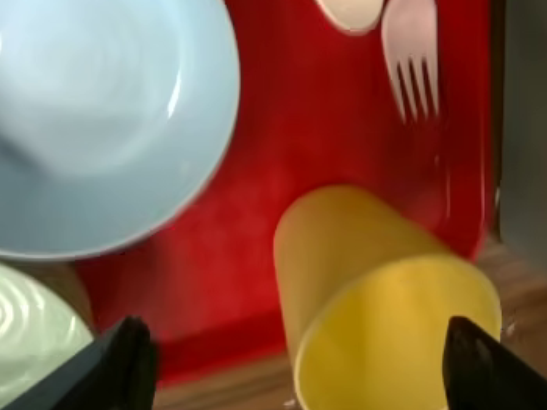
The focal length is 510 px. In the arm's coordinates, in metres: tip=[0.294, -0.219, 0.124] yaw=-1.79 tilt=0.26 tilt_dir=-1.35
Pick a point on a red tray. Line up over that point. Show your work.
Red tray: pixel (286, 115)
Where the gripper would land: (227, 139)
Offset right in the picture ≈ 0.026 m
Offset up in the picture ≈ 0.009 m
Picture right, in the arm's axes = (cos(yaw), sin(yaw)) = (cos(-1.79), sin(-1.79)) = (-0.217, -0.976)
Picture up, in the arm's axes = (-sin(yaw), cos(yaw)) = (0.976, -0.217)
Move = offset right · picture right + offset up · picture up = 0.026 · (-0.217, -0.976) + 0.009 · (0.976, -0.217) = (0.003, -0.027) m
Target = tip + move = (0.294, -0.219) + (0.003, -0.027) = (0.297, -0.246) m
Length of the move = √(0.003² + (-0.027)²) = 0.027 m
Lined up before moving (within 0.02 m)? 0.027 ≥ 0.02, so no
